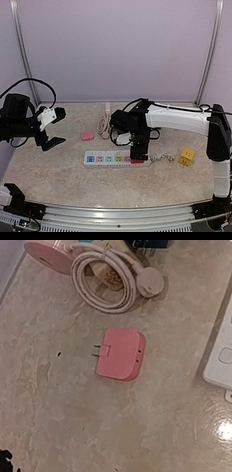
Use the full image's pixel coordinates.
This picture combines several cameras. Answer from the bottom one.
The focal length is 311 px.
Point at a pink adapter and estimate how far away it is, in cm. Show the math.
Location: (120, 352)
Edges: (114, 378), (123, 329)
Size in the image = sqrt((123 - 114)^2 + (378 - 329)^2) = 50 px
Real size: about 6.4 cm
Depth = focal length * real size / size in the image = 311 * 6.4 / 50 = 39.8 cm
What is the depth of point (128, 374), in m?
0.370
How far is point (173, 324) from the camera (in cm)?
38.5
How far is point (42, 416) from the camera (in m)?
0.427
